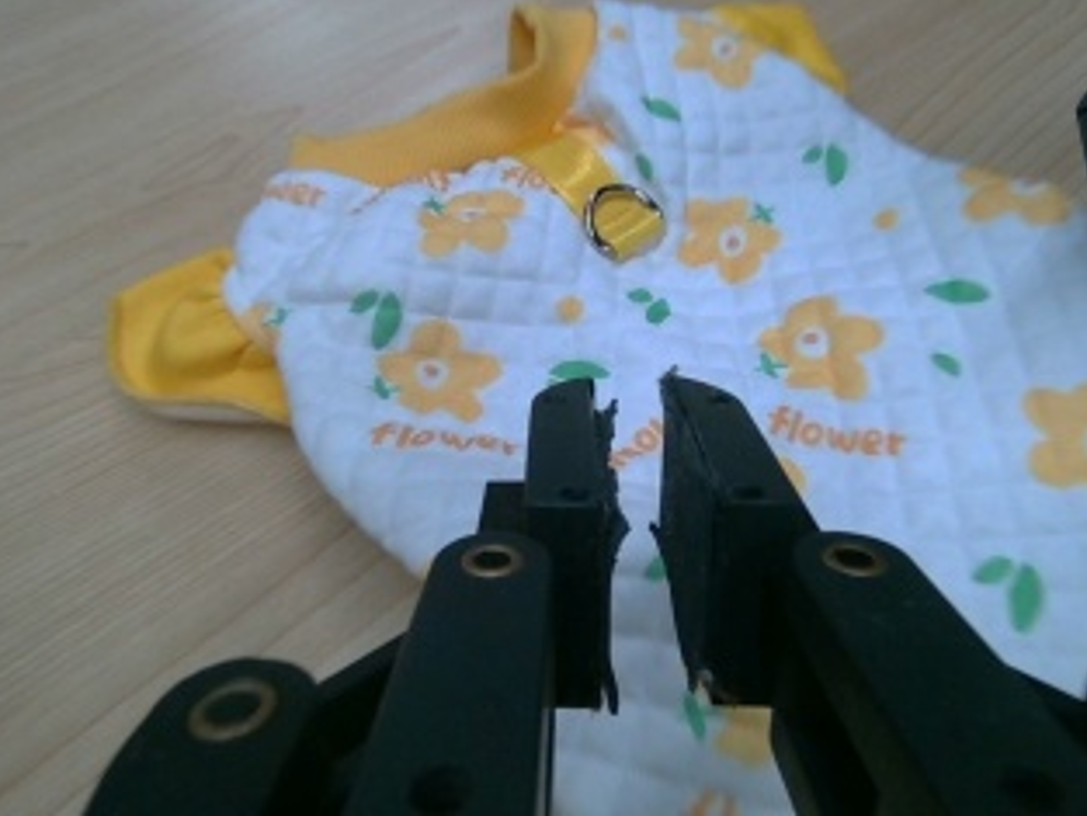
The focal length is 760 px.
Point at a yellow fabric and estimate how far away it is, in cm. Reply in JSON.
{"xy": [192, 369], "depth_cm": 19.2}
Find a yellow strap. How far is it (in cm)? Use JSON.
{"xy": [606, 199], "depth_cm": 20.9}
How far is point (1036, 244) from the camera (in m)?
0.192
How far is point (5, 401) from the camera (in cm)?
20.0
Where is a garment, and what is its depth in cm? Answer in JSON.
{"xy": [1019, 428], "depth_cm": 16.8}
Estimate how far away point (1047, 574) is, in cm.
15.1
